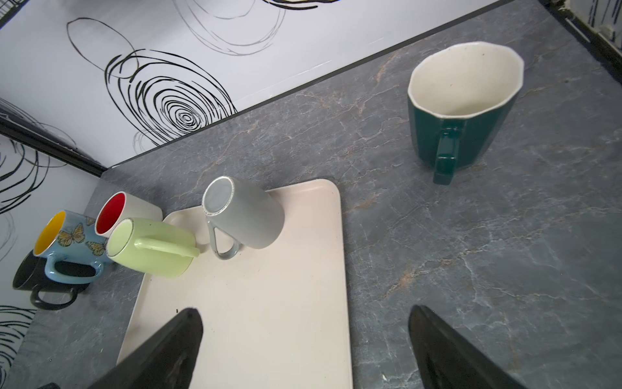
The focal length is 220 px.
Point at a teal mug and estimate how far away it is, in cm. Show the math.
Pixel: (68, 241)
Opposite edges: (53, 217), (90, 282)
Size in pixels = sqrt((90 - 53)^2 + (282 - 217)^2) = 75 px
Physical size: about 14.7 cm
Distance = focal length * physical size / size in pixels = 220 * 14.7 / 75 = 43.1 cm
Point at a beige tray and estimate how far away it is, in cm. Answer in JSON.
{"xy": [269, 299], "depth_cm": 29.9}
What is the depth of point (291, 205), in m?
0.347
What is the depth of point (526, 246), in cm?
21.4
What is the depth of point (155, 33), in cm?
42.9
